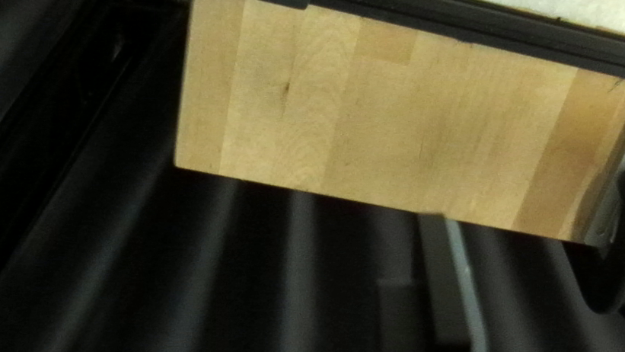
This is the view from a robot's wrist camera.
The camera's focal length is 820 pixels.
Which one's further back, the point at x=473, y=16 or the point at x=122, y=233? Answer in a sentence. It would be the point at x=122, y=233.
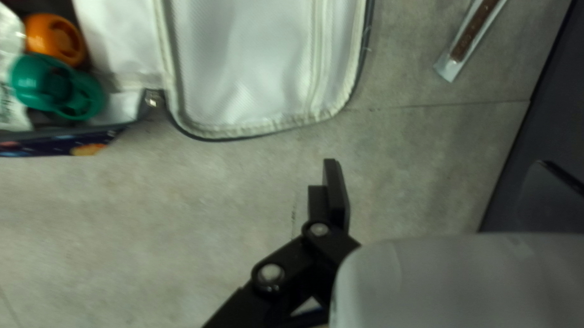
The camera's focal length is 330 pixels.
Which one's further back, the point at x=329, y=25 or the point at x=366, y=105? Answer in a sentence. It would be the point at x=366, y=105.
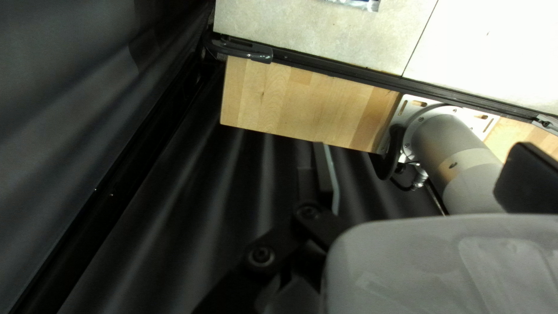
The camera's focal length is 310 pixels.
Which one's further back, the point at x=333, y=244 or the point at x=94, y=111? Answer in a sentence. It would be the point at x=94, y=111.
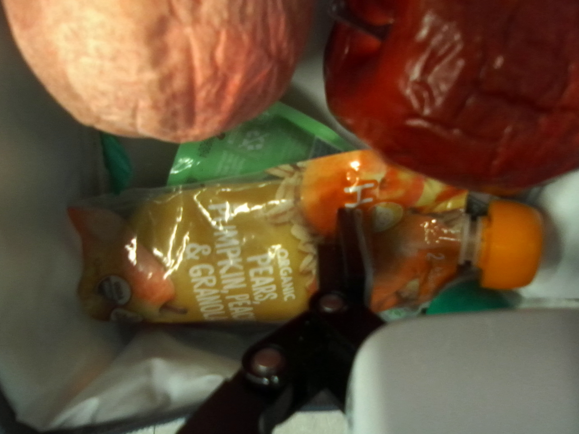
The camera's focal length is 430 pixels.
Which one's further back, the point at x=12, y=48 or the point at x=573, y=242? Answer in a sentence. It would be the point at x=573, y=242.
